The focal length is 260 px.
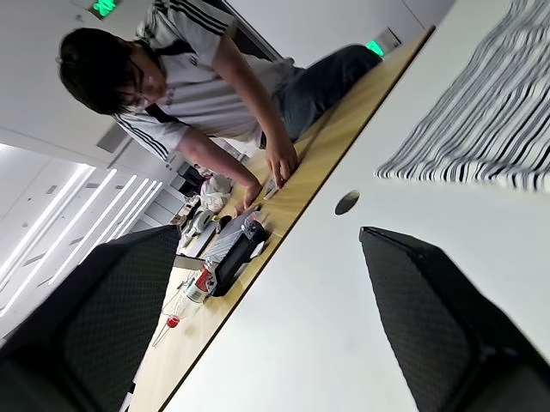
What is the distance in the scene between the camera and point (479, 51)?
1.194 ft

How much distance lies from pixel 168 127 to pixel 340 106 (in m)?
0.590

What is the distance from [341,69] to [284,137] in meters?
0.304

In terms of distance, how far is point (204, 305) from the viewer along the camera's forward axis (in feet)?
2.209

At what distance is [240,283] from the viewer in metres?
0.570

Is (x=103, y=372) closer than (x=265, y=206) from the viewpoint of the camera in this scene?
Yes

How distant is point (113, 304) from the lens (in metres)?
0.062

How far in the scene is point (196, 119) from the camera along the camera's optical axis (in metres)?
0.950

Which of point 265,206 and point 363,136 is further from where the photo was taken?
point 265,206

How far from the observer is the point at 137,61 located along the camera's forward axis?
2.413ft

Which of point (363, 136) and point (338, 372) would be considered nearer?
point (338, 372)

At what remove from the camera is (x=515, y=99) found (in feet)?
0.847

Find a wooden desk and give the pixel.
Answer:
(361, 95)

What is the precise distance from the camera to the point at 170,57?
0.827m

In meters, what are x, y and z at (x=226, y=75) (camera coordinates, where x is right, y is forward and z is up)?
(-0.162, 0.846, 0.468)

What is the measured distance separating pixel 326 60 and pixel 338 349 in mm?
935

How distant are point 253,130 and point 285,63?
0.286m

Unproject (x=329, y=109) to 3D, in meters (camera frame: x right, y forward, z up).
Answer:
(0.189, 0.924, 0.393)
